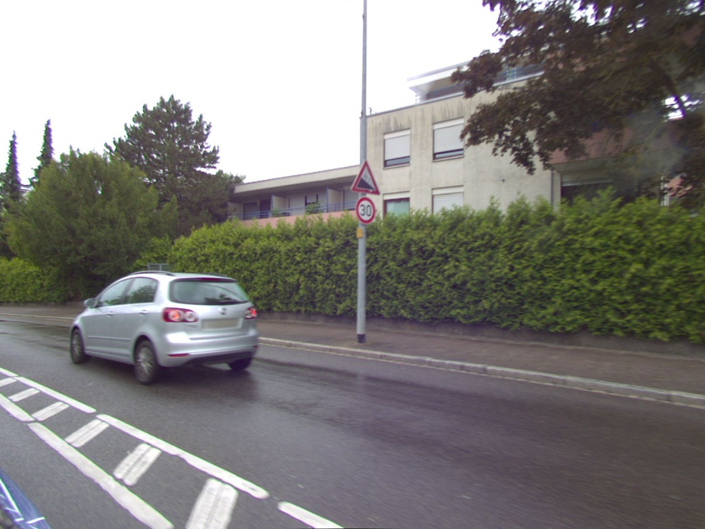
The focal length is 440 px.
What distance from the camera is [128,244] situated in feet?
65.0

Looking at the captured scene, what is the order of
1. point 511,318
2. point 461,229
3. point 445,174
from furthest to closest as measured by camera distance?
point 445,174 → point 461,229 → point 511,318

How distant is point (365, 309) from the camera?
38.7 feet

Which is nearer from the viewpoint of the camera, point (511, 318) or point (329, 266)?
point (511, 318)

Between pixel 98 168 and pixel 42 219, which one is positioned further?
pixel 98 168

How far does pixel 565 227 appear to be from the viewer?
28.2ft

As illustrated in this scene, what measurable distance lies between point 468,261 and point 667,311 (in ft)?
12.1

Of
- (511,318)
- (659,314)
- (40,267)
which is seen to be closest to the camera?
(659,314)

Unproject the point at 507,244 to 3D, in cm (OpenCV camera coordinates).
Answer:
(326, -40, 929)

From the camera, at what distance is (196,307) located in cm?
551

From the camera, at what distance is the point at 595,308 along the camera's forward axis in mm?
8411

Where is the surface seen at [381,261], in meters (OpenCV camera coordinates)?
(0.75, -0.08, 11.32)

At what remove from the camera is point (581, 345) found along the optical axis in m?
8.60

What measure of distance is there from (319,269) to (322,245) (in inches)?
27.6

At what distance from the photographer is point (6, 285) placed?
29.9m

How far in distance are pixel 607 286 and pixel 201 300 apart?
23.1ft

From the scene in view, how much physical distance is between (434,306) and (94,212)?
52.5ft

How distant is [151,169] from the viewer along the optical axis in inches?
1068

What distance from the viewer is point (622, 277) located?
26.2ft

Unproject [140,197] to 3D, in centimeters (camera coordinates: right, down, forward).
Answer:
(-1062, -326, 2196)

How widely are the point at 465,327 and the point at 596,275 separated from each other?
3.03 meters

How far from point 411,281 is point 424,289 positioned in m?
0.39

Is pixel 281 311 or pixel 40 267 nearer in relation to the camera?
pixel 281 311
